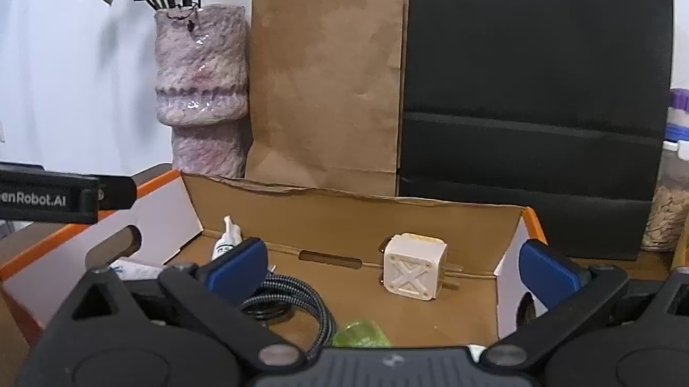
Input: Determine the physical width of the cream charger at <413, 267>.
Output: 44 millimetres.
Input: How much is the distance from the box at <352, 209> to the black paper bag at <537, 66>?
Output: 199 millimetres.
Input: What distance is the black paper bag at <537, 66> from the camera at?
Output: 315 millimetres.
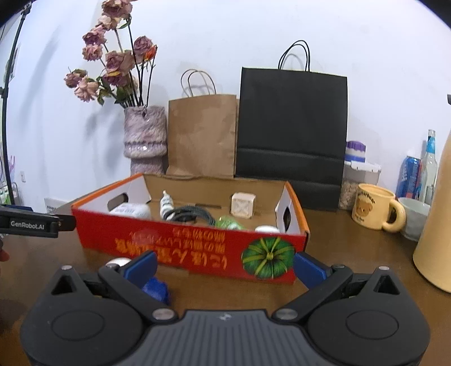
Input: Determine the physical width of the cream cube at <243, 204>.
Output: 44 millimetres.
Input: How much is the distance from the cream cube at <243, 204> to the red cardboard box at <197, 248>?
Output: 187 millimetres.
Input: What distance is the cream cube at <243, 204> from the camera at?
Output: 397 millimetres.
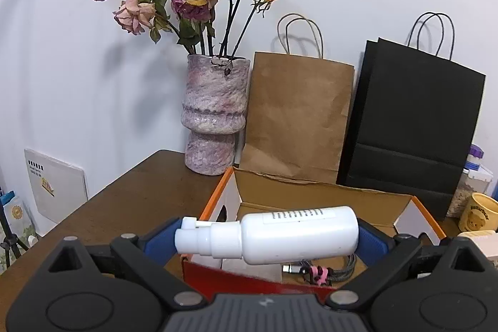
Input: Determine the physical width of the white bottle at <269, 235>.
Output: 27 millimetres.
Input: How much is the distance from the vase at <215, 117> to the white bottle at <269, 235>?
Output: 386 millimetres.
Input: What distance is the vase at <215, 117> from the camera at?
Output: 482 millimetres.
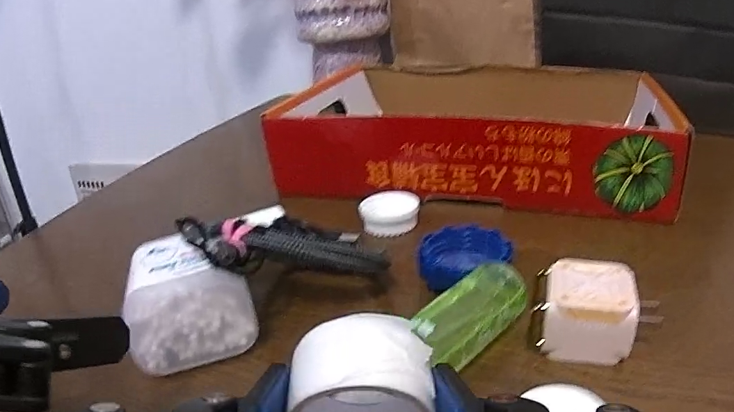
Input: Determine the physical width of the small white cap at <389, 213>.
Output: 41 millimetres.
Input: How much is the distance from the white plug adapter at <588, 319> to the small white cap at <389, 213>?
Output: 167 millimetres.
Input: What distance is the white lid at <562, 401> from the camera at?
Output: 182 millimetres.
